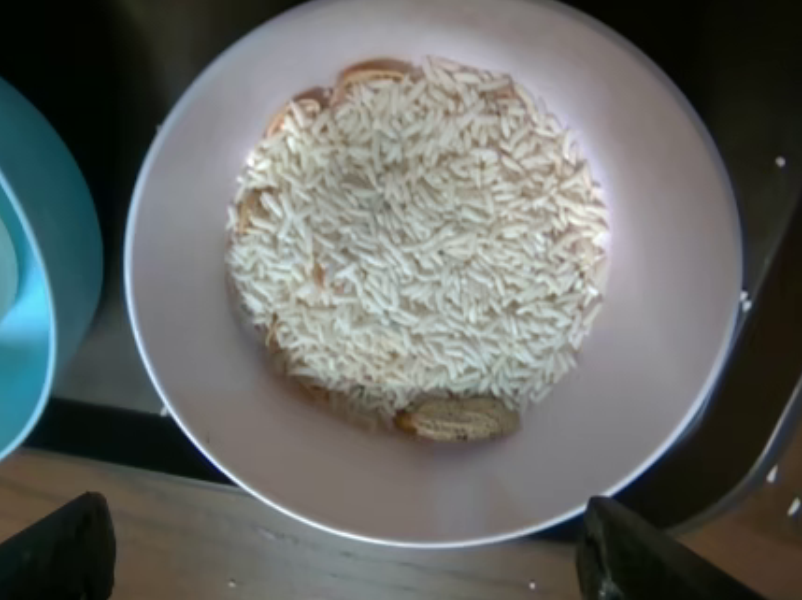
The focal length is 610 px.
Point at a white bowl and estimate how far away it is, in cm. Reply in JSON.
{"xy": [384, 488], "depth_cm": 15.4}
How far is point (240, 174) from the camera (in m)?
0.150
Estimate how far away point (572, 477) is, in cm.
13.8
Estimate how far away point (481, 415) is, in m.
0.162
